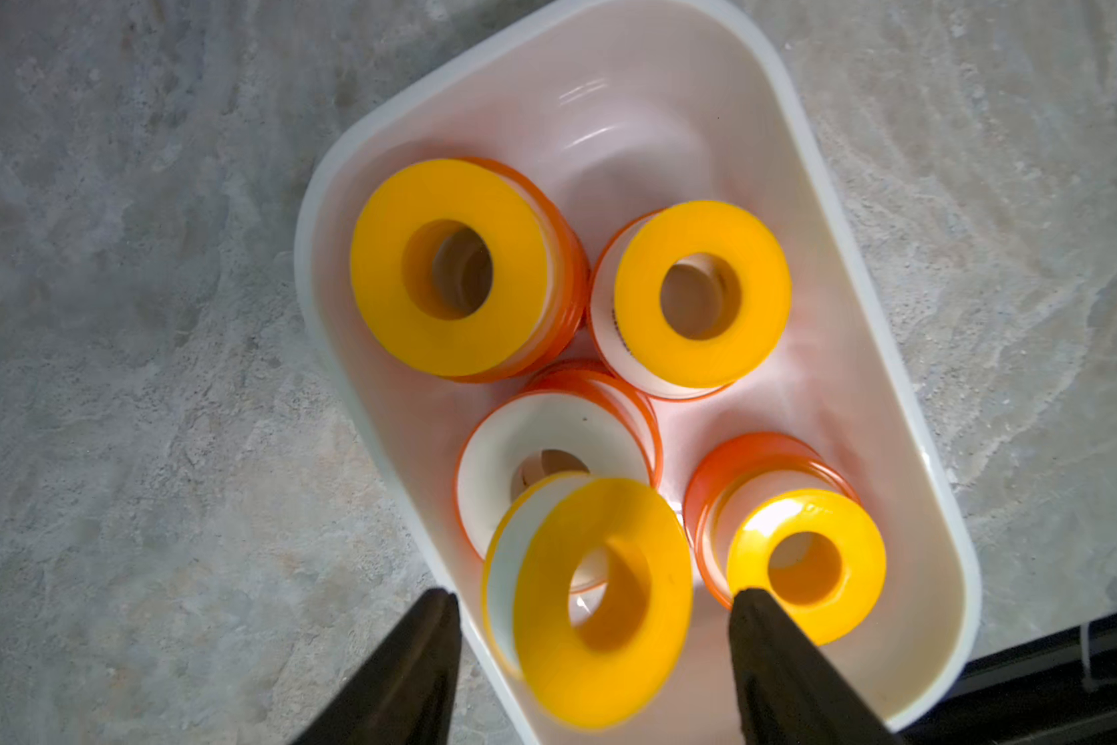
Judging by the image, how wide do you think the yellow roll at 712,231 is? Roughly is fine.
Answer:
Roughly 58 millimetres.
Camera-to-sealing tape at 485,342 range? Roughly is fine.
Answer:
Approximately 135 millimetres.
Can you tell how far the glossy white plastic storage box at 632,97 is from the camera? Roughly is fine.
Answer:
About 181 millimetres.
depth of the yellow roll at 712,231
Roughly is fine.
Answer:
Roughly 148 millimetres.
